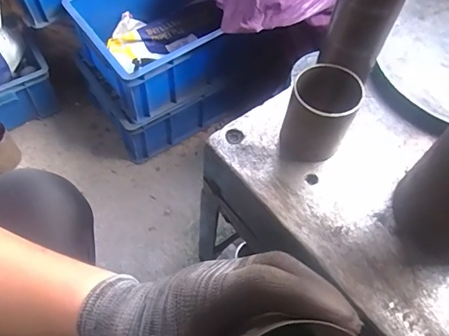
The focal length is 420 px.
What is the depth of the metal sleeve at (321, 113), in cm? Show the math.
Endpoints: (335, 64), (308, 163)
Physical size ~ 11.2 cm
Apparent size = sqrt((335 - 308)**2 + (163 - 64)**2) = 103 px
Distance from the camera = focal length * physical size / apparent size = 420 * 11.2 / 103 = 45.7 cm
